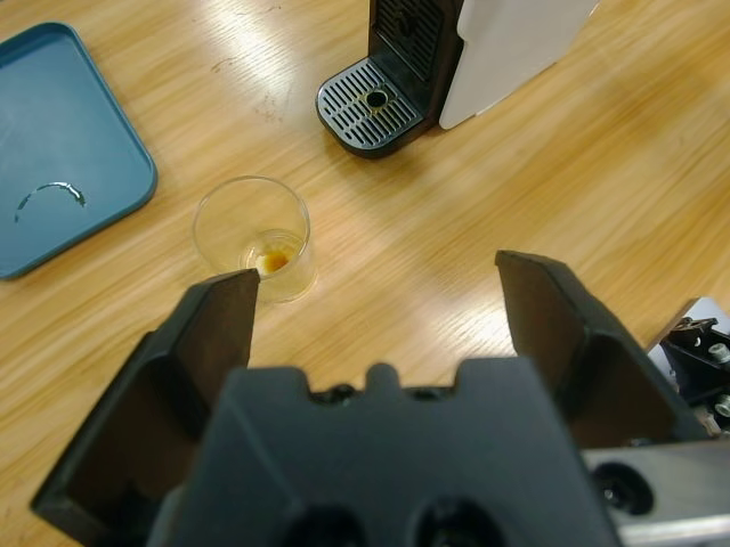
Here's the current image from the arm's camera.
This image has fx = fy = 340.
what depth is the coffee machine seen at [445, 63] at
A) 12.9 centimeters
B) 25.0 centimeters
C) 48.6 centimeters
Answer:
B)
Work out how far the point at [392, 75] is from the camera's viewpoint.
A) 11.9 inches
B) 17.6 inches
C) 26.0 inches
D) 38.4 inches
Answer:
A)
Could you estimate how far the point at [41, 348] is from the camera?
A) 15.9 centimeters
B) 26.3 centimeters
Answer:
B)
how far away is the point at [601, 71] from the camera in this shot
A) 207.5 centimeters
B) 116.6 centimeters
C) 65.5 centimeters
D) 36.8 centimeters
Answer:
D)
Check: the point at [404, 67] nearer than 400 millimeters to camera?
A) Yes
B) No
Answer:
A)
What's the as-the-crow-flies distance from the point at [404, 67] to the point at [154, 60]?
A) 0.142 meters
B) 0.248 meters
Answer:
B)
